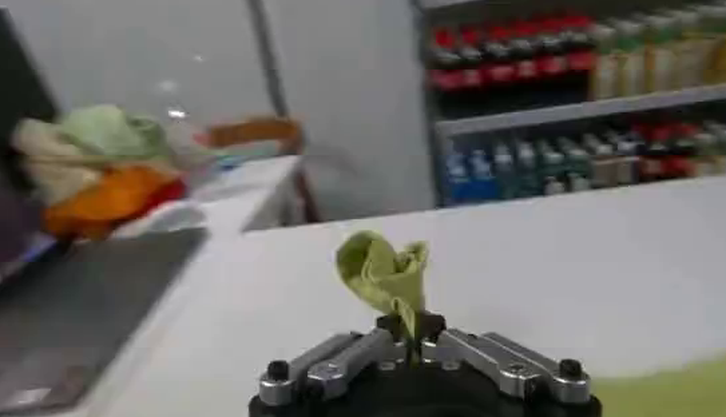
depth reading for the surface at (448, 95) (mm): 1321
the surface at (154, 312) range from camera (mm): 539
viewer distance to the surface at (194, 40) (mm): 1893
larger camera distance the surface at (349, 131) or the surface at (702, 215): surface at (349, 131)
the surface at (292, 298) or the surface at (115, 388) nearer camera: surface at (115, 388)
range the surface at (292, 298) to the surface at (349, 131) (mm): 1505
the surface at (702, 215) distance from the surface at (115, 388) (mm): 658
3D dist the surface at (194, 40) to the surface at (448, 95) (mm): 1181
